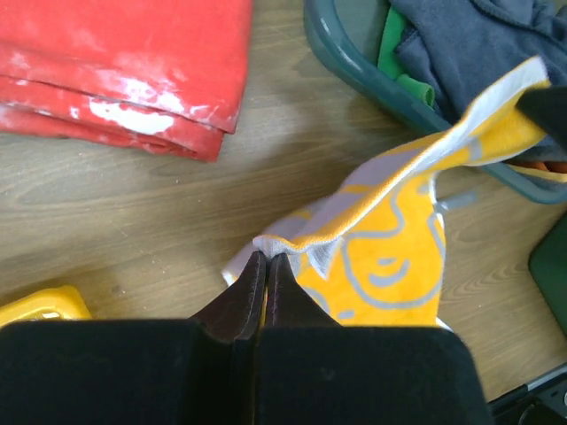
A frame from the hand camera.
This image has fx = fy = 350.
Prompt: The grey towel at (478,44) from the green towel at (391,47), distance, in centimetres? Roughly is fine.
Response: It comes to 8 centimetres.

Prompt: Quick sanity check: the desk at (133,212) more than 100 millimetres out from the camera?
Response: yes

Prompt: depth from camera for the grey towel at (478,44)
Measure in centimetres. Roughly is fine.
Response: It's roughly 31 centimetres from the lens.

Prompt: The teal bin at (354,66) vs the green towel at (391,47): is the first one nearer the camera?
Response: yes

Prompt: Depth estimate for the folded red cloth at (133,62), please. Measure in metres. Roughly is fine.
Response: 0.24 metres, roughly.

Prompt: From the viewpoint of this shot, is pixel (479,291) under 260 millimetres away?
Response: no

